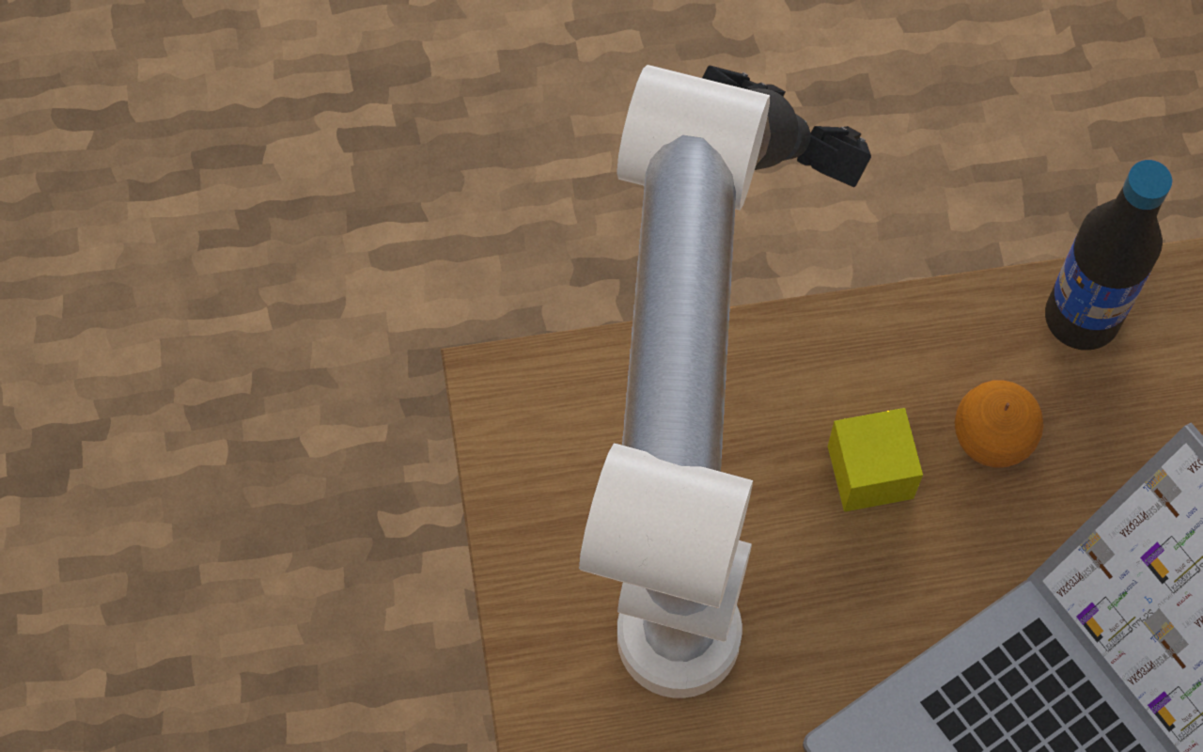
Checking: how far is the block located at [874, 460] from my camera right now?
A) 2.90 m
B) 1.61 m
B
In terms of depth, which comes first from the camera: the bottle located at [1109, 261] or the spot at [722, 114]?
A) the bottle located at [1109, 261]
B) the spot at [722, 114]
B
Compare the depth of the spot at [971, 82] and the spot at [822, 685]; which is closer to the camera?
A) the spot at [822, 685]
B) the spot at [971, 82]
A
